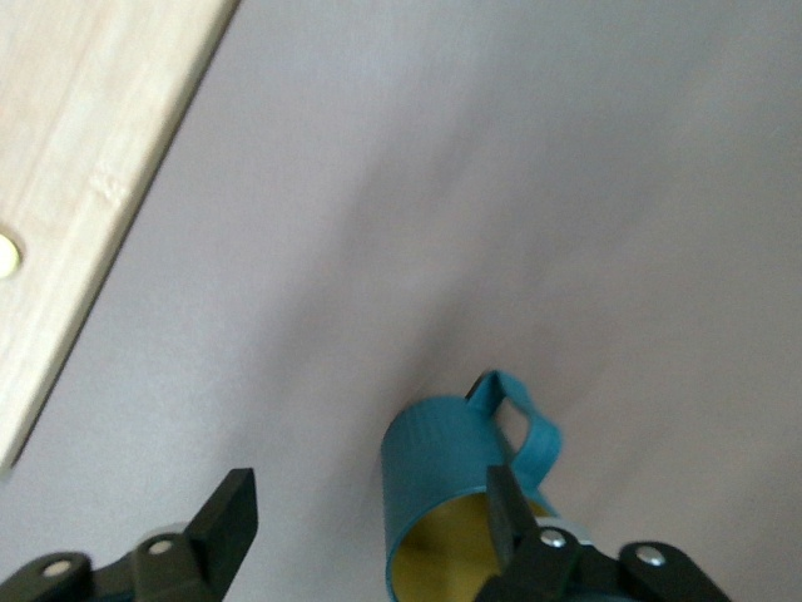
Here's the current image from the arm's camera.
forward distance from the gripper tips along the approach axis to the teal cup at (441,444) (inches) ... 2.8
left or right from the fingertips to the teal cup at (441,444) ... right
